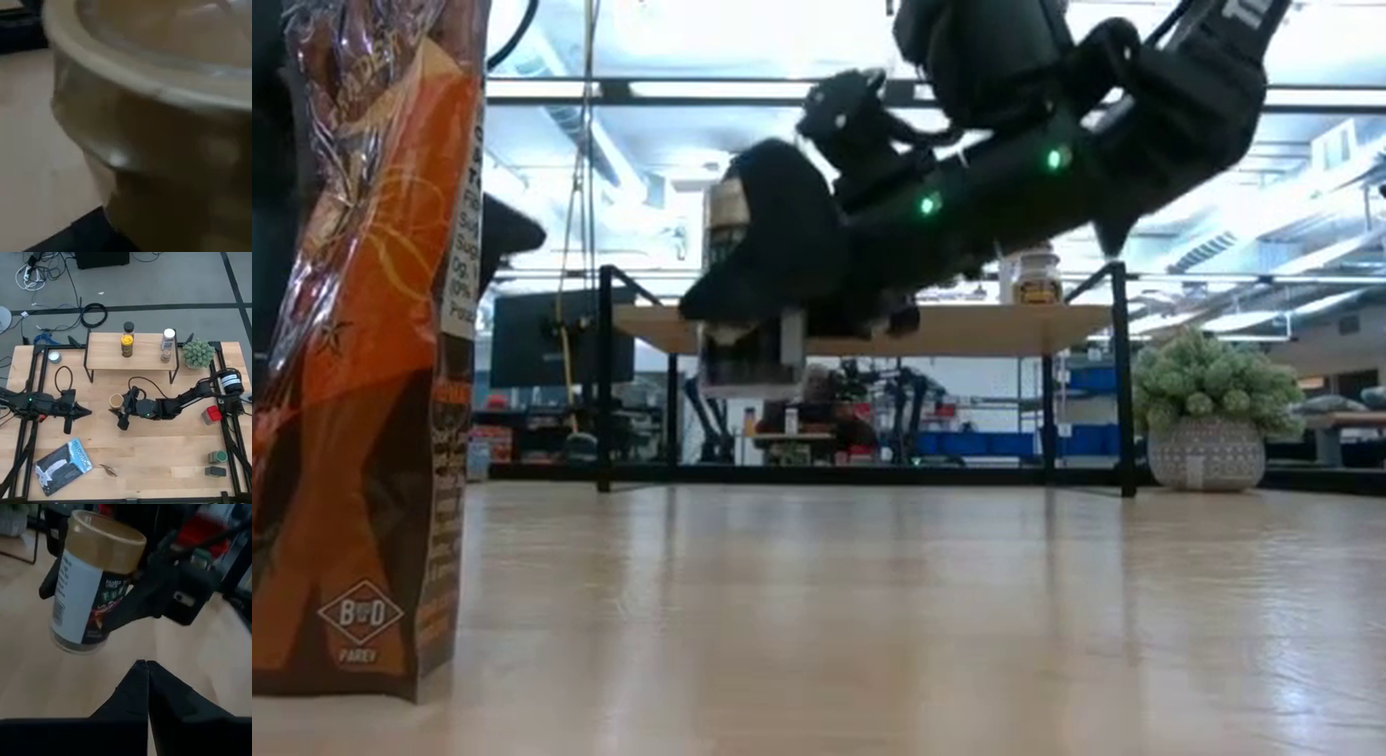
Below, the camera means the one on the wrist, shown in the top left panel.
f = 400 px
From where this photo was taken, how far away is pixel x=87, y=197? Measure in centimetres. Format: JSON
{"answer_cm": 26.3}

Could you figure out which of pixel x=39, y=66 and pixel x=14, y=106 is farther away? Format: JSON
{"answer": "pixel x=39, y=66"}

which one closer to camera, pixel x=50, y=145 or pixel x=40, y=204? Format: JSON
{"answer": "pixel x=40, y=204"}

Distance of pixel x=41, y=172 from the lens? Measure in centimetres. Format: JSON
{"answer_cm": 28.9}

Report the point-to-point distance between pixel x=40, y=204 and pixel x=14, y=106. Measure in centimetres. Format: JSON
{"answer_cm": 12.1}

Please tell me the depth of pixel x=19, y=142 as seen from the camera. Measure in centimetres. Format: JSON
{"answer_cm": 32.0}

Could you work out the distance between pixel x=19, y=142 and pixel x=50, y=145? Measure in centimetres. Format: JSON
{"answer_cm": 2.4}

